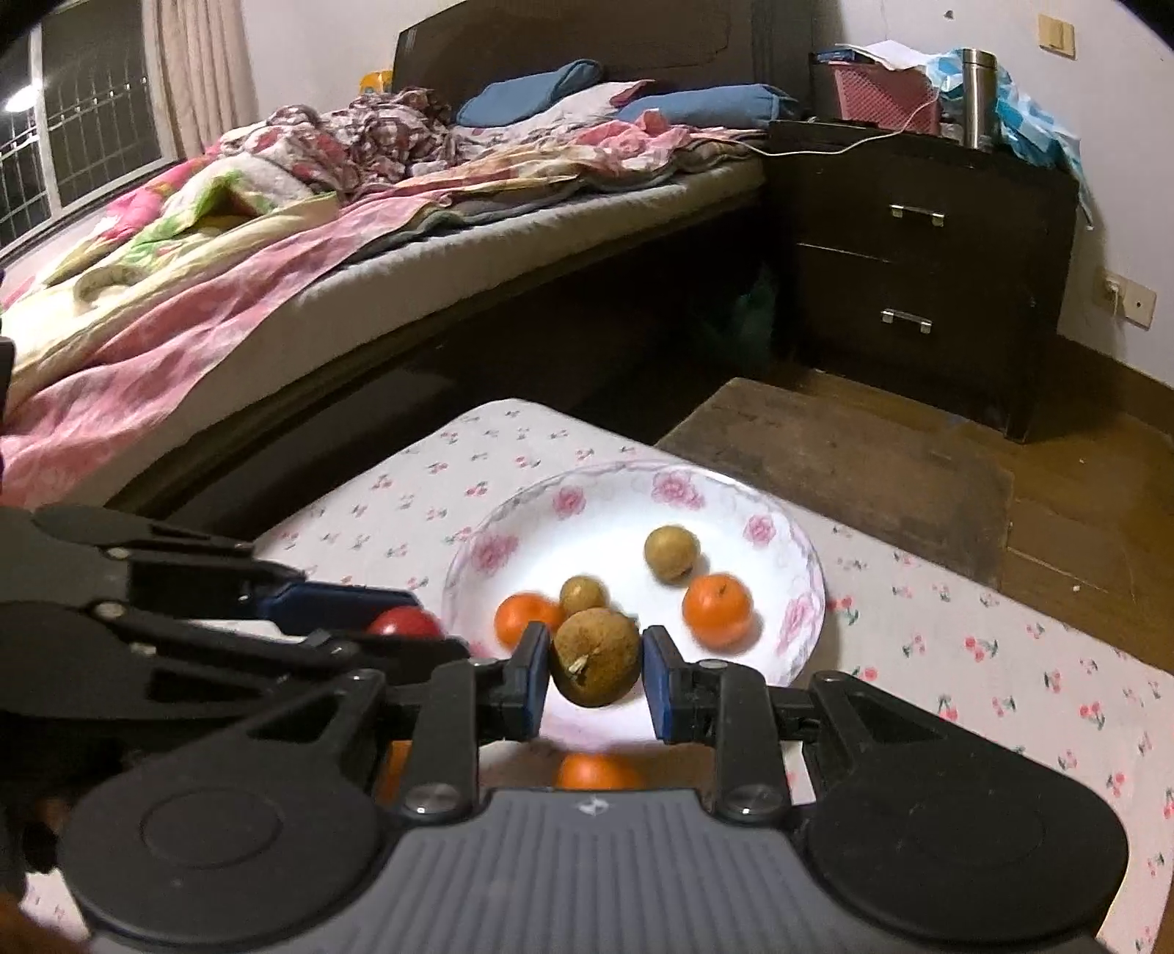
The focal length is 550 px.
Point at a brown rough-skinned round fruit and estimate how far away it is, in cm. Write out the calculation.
Location: (595, 655)
Opposite edges: (596, 607), (596, 707)
Apparent size = 707 - 607 = 100 px
Actual size ~ 2.7 cm
Depth = focal length * actual size / apparent size = 550 * 2.7 / 100 = 14.8 cm
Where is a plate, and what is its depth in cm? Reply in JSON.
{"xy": [800, 558], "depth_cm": 25.8}
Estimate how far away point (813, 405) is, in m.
0.445
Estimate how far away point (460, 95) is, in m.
1.308
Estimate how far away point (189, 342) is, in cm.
29.3
